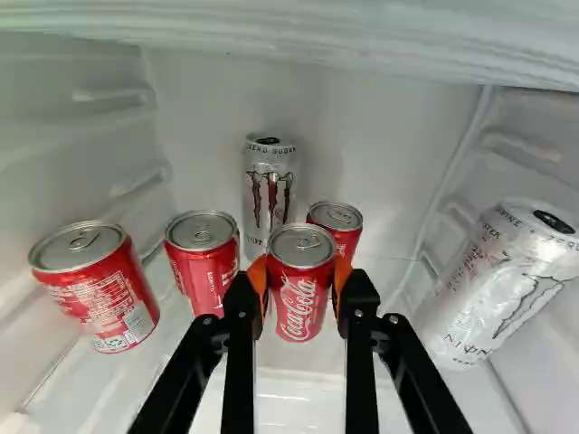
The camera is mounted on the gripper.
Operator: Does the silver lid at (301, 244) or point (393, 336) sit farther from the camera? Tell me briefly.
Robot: the silver lid at (301, 244)
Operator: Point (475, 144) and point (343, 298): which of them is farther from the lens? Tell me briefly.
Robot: Point (475, 144) is further away.
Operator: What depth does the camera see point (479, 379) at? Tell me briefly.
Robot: The camera is 203 mm from point (479, 379).
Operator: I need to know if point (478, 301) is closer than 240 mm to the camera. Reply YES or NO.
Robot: YES
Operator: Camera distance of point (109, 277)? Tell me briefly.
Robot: Point (109, 277) sits about 146 mm away.
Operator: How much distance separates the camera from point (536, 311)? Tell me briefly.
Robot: Depth: 142 mm.
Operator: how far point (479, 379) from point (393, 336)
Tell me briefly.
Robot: About 179 mm.
